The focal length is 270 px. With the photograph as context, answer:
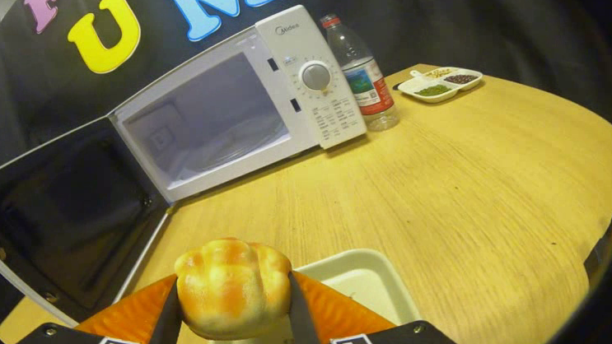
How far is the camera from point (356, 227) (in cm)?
26.5

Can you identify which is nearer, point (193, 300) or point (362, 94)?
point (193, 300)

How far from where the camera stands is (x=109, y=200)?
32.5cm

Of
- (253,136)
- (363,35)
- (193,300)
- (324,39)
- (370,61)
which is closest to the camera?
(193,300)

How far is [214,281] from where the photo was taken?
0.358ft

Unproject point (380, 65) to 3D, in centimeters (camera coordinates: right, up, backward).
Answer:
(22.5, 33.4, -68.9)

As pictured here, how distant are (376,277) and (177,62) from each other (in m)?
0.774

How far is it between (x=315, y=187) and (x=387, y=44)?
0.569 m

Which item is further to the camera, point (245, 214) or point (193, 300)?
point (245, 214)

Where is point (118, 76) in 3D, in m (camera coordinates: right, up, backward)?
(-0.570, 0.360, -0.649)

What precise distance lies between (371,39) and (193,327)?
2.565 ft

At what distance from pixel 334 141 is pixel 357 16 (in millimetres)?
485

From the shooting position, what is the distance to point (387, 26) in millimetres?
633

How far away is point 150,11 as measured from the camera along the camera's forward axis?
566mm

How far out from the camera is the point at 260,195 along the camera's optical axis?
0.394 m

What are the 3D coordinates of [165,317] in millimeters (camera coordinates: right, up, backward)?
(-52, -69, -84)

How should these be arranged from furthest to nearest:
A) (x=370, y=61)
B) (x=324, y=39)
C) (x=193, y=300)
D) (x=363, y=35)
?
(x=363, y=35) → (x=370, y=61) → (x=324, y=39) → (x=193, y=300)

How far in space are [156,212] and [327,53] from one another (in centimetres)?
41.6

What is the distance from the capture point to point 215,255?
12.3 centimetres

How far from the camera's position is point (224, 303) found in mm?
103

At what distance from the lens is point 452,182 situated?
26.2 centimetres

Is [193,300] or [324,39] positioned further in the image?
[324,39]

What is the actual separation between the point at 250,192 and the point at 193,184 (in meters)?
0.136
